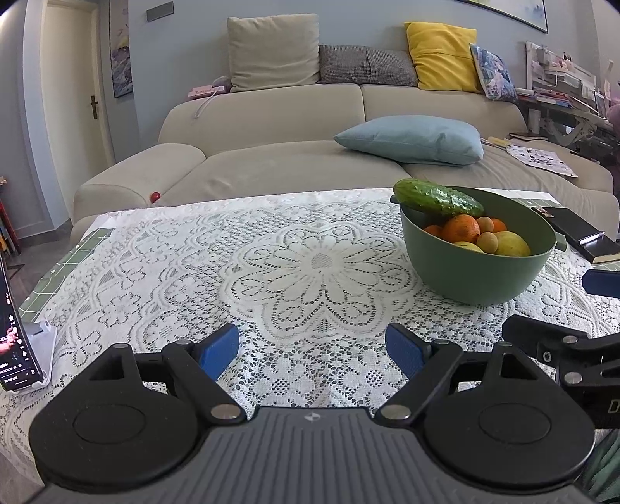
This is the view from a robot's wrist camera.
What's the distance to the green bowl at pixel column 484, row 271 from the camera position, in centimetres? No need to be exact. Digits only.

23

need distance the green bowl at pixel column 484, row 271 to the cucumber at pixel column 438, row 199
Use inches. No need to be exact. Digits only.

4

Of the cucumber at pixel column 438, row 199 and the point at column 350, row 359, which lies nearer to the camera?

point at column 350, row 359

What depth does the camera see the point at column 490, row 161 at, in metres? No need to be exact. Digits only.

0.79

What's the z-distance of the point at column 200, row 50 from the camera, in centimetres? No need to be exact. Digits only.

114

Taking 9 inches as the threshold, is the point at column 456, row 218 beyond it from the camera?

Yes.

